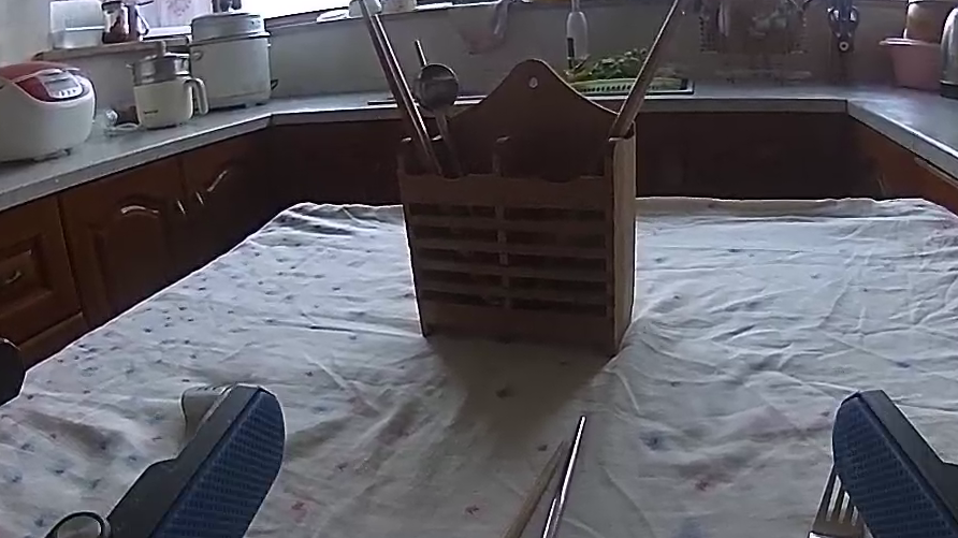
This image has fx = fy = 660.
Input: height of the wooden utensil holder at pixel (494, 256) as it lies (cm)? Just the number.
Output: 10.5
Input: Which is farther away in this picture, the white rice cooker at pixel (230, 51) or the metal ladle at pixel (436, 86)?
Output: white rice cooker
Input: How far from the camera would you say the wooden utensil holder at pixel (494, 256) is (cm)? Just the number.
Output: 42.8
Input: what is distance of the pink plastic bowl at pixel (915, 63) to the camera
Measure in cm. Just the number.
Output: 151.7
